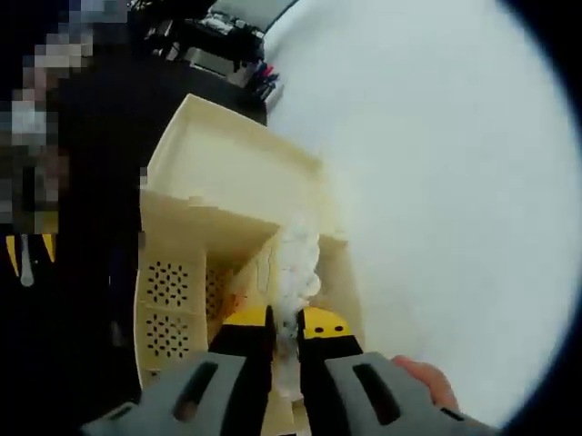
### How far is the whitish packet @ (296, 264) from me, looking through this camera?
Roughly 5.2 in.

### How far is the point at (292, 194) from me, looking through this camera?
Roughly 8.1 in.

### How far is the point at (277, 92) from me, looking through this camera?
Roughly 20.9 in.

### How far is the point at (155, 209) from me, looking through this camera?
Roughly 4.7 in.

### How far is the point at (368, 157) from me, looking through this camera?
Roughly 8.8 in.

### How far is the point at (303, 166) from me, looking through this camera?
Roughly 9.7 in.

